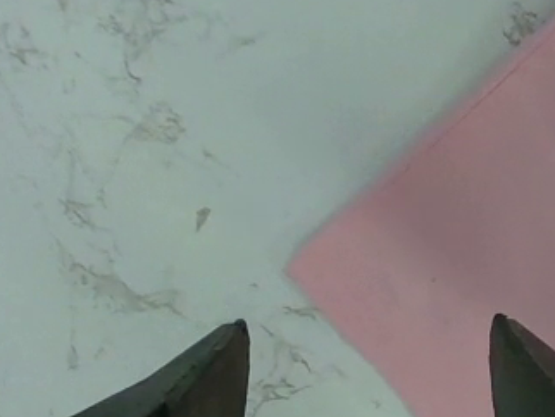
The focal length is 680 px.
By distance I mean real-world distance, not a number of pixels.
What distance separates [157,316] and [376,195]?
0.123 m

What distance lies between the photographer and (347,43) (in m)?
0.255

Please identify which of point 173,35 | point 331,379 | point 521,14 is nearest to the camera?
point 521,14

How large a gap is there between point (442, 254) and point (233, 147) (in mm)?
98

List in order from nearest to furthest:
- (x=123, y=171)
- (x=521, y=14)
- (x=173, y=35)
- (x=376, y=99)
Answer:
1. (x=521, y=14)
2. (x=376, y=99)
3. (x=173, y=35)
4. (x=123, y=171)

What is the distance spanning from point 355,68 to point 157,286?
13.5 centimetres

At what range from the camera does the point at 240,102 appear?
282 mm

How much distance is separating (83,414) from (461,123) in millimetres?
175

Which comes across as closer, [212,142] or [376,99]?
[376,99]

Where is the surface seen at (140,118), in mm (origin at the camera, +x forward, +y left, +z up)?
(309, 59, 39)

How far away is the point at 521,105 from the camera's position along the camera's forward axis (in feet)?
0.733

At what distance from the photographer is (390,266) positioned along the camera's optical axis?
0.255m

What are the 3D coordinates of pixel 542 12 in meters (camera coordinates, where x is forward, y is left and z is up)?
(0.218, -0.088, 0.065)

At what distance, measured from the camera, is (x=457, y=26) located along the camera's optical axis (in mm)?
233

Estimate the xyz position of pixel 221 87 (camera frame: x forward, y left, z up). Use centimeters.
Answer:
(28.6, 2.2, 4.9)

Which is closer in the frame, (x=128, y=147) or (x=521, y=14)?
(x=521, y=14)

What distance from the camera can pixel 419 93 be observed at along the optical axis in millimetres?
243

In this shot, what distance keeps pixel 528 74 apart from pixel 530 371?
14.3 centimetres

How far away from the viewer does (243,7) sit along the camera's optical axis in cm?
27.6

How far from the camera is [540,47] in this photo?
0.716 ft

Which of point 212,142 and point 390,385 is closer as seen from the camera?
point 390,385

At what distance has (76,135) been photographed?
1.079 ft

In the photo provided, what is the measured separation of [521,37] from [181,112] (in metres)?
0.144
